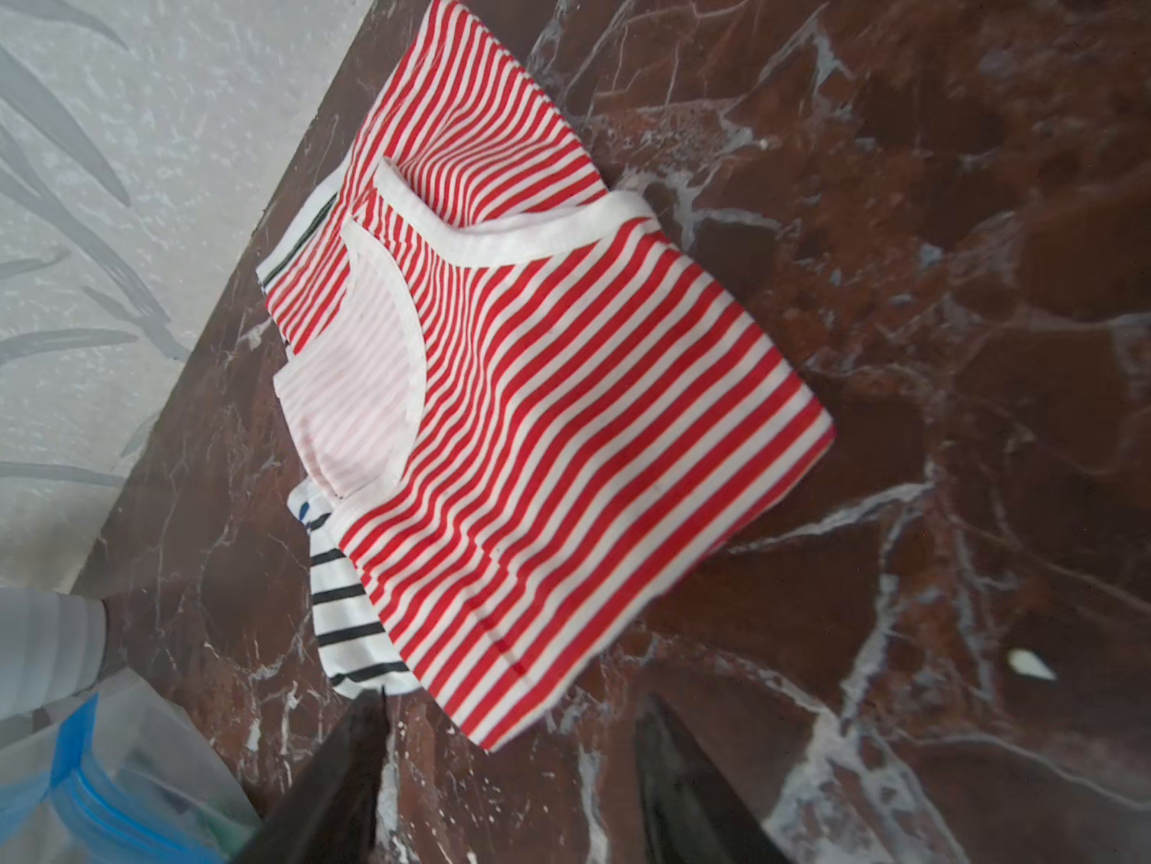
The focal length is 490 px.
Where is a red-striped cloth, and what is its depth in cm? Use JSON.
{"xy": [579, 418], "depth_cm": 17.1}
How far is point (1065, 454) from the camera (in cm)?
12.5
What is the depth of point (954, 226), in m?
0.15
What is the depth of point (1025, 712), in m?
0.12
